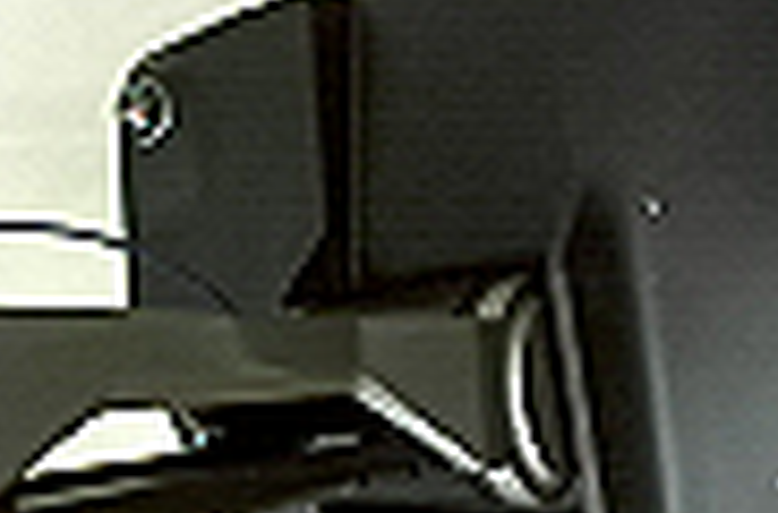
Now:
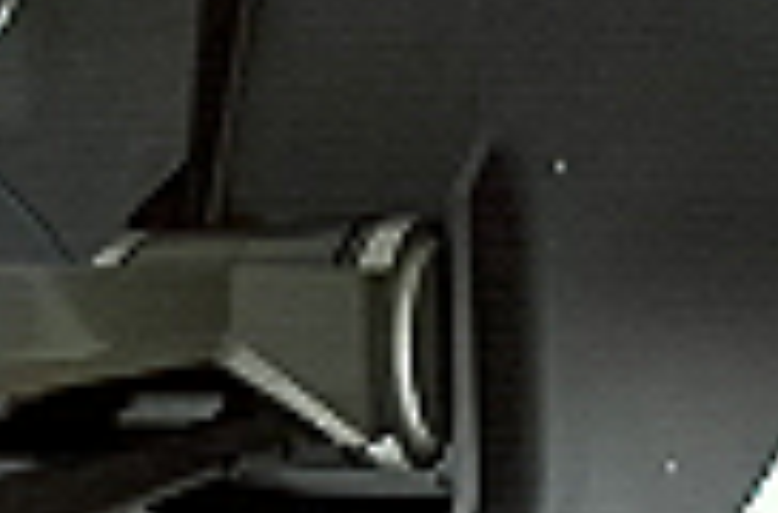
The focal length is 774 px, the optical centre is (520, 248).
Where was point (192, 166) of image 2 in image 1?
[331, 239]
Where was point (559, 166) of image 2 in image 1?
[653, 208]
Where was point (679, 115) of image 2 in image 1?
[762, 142]
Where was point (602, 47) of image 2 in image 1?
[679, 83]
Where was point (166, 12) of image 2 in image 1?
[290, 97]
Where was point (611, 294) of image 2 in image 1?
[713, 325]
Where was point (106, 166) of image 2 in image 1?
[262, 240]
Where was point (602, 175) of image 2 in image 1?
[692, 210]
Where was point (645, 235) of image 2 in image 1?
[740, 264]
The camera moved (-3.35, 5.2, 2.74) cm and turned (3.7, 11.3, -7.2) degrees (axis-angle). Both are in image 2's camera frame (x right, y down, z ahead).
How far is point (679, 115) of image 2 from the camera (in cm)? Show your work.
Match in image 1: (762, 142)
Lens distortion: small
With the camera's turn undone = (762, 142) rotated by (-3.7, -11.3, 7.2) degrees = (609, 216)
Parallax in y = 216 - 115 = 101 px
Pixels from centre = 216 - 248 = -32 px
Depth = (focal length × move down - pixels from centre × move ahead) / parallax = (774 × 5.2 - (-32) × 2.74) / 101 = (4024.8 - (-87.68)) / 101 = 4112.48 / 101 = 40.7 cm
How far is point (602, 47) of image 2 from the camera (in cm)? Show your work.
Match in image 1: (679, 83)
Lens distortion: small
With the camera's turn undone = (679, 83) rotated by (-3.7, -11.3, 7.2) degrees = (539, 149)
Parallax in y = 149 - 47 = 102 px
Pixels from centre = 149 - 248 = -99 px
Depth = (focal length × move down - pixels from centre × move ahead) / parallax = (774 × 5.2 - (-99) × 2.74) / 102 = (4024.8 - (-271.26)) / 102 = 4296.06 / 102 = 42.1 cm
